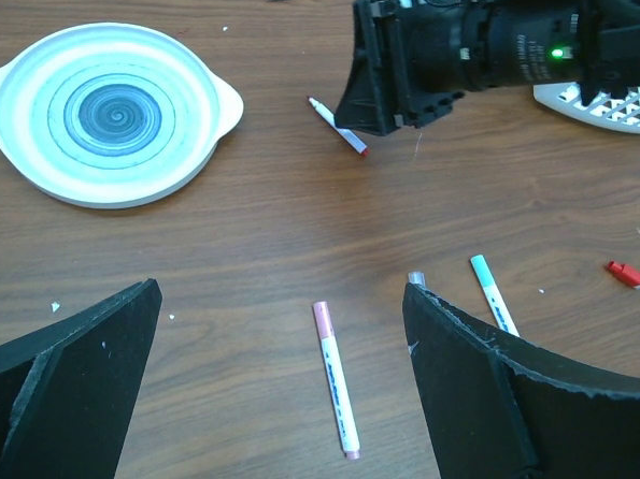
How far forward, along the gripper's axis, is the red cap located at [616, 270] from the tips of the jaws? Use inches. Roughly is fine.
7 inches
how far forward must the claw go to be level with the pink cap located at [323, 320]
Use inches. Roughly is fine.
4 inches
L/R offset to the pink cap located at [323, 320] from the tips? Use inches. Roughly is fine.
right 1 inch
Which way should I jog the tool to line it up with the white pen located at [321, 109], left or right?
right
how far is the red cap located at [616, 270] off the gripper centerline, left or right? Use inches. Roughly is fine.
right 13 inches
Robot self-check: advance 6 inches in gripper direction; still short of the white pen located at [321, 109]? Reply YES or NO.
YES
